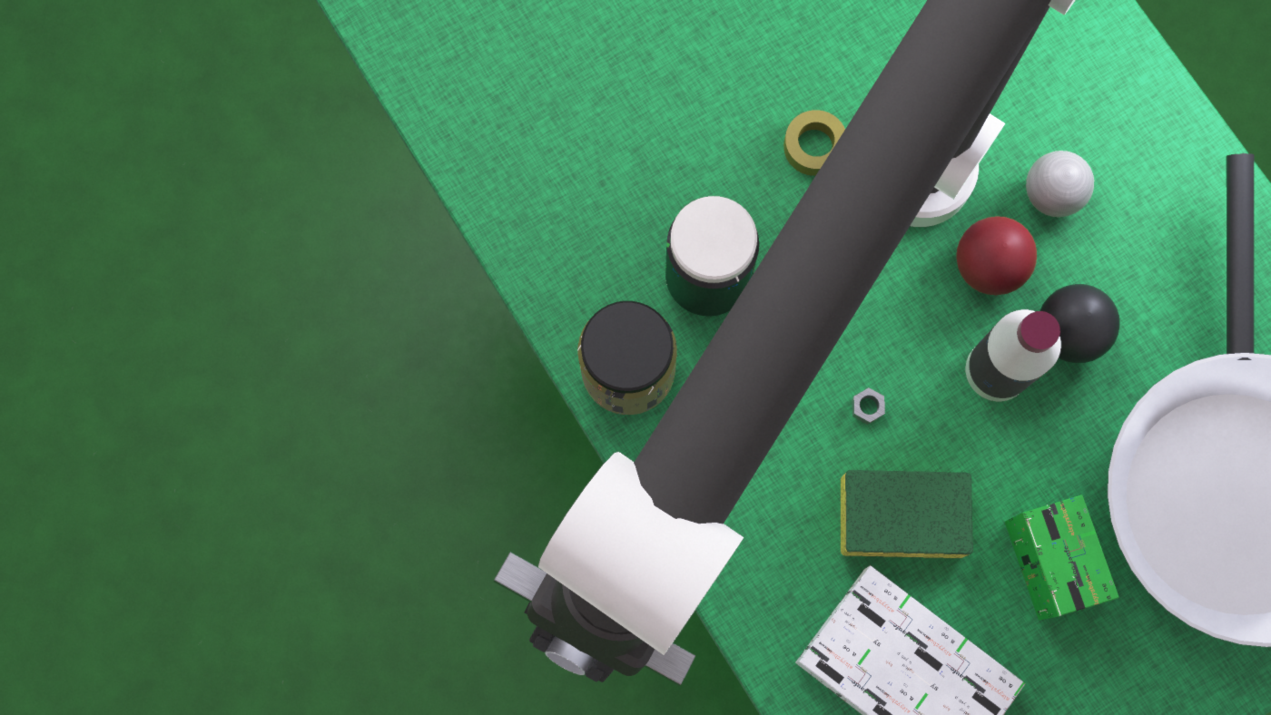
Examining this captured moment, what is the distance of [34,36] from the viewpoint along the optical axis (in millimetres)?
2359

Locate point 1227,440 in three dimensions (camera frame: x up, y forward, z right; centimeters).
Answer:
(-7.0, 134.6, 50.1)

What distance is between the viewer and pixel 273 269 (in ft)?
7.489

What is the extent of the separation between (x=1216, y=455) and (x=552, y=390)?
3.563 ft

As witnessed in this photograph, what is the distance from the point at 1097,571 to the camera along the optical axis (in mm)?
1262

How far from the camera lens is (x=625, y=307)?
127.6 centimetres

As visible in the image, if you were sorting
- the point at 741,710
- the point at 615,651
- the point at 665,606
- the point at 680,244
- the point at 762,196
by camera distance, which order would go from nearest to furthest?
the point at 665,606 → the point at 615,651 → the point at 680,244 → the point at 762,196 → the point at 741,710

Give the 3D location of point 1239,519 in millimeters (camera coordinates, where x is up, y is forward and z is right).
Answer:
(-136, 1332, 505)

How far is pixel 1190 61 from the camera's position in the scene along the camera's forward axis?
2341mm

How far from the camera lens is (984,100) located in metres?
0.836

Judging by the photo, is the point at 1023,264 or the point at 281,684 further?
the point at 281,684

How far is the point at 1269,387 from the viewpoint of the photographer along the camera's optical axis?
1342 mm

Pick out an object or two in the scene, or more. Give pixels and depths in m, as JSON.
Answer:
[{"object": "sponge", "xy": [906, 514], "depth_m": 1.299}, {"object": "jar", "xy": [627, 357], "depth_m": 1.267}]

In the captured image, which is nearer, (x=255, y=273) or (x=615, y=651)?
(x=615, y=651)

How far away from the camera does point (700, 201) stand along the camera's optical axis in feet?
4.172

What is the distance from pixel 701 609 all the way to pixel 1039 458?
1.030ft

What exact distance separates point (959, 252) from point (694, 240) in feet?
0.790

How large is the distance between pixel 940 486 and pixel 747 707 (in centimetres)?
92.8
